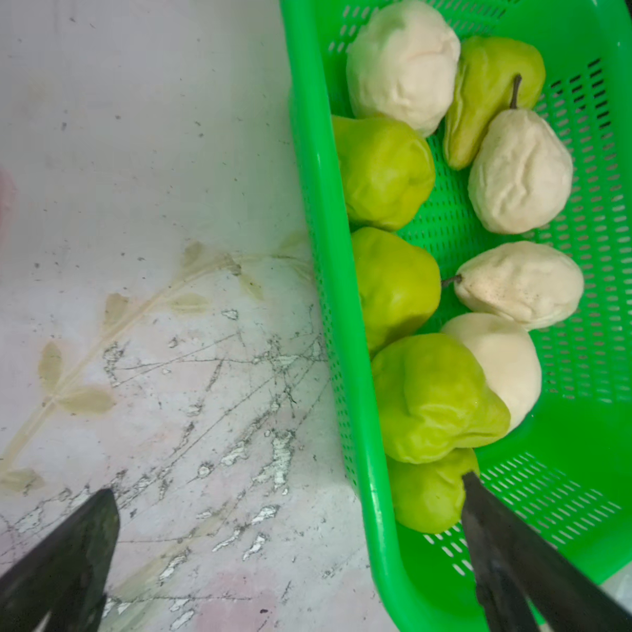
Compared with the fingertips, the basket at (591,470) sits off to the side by 23.0 centimetres to the right.
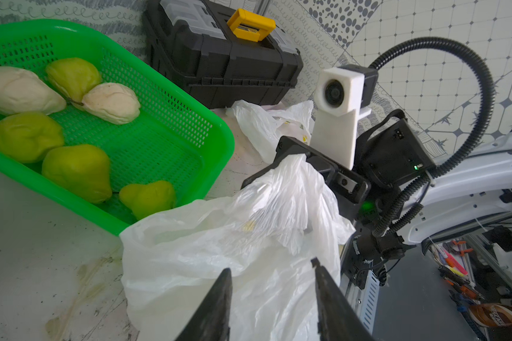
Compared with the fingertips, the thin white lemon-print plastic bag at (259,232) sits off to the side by 1.0 centimetres to the left.
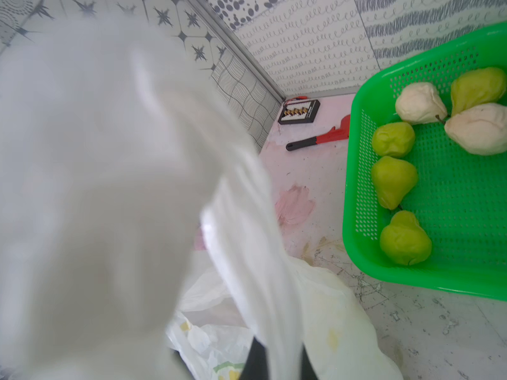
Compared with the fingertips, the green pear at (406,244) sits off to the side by 19.5 centimetres to the right.
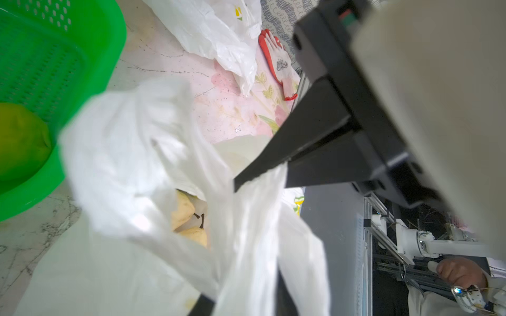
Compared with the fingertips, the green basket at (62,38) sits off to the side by 26.1 centimetres to the left.
